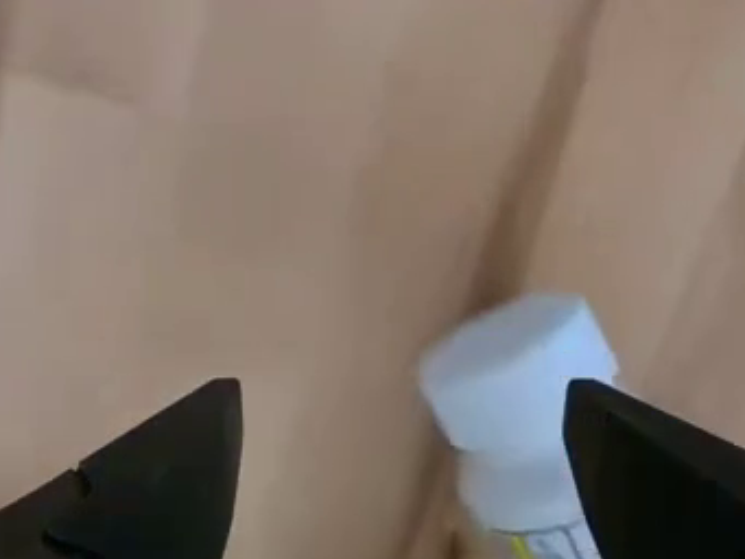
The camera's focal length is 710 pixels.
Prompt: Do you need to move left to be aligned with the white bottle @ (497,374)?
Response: no

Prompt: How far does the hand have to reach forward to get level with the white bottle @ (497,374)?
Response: It's 5 cm.

